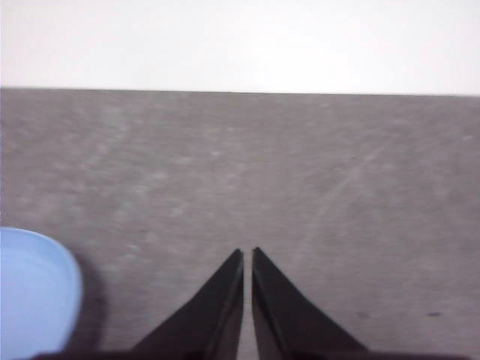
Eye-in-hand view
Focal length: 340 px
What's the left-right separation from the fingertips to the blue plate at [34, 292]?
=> 16.4 centimeters left
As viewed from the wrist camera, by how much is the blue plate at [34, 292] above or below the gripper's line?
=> 10.5 centimeters down
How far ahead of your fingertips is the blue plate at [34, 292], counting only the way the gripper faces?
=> 10.8 centimeters
